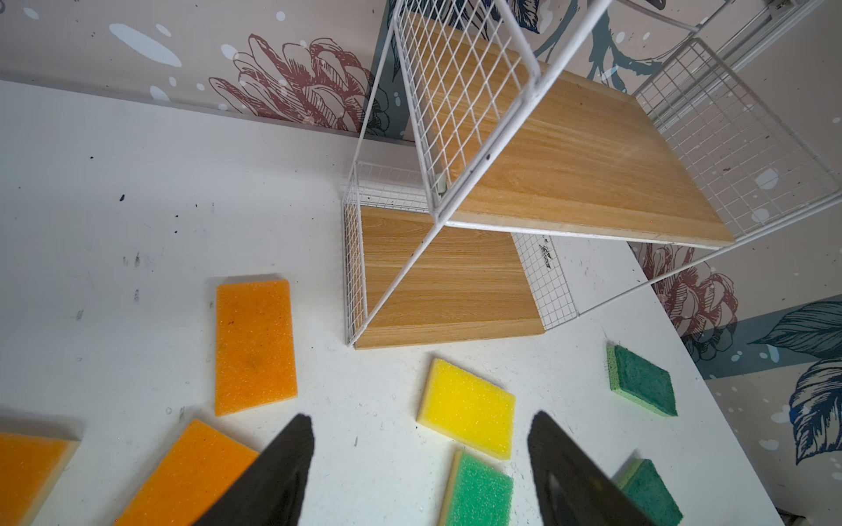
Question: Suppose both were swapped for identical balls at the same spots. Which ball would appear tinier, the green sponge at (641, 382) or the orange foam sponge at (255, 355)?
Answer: the green sponge

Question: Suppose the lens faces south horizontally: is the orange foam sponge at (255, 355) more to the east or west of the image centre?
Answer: east

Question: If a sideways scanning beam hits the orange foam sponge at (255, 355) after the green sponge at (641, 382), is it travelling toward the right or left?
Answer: left

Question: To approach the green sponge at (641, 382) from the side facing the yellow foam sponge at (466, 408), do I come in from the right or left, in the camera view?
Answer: left

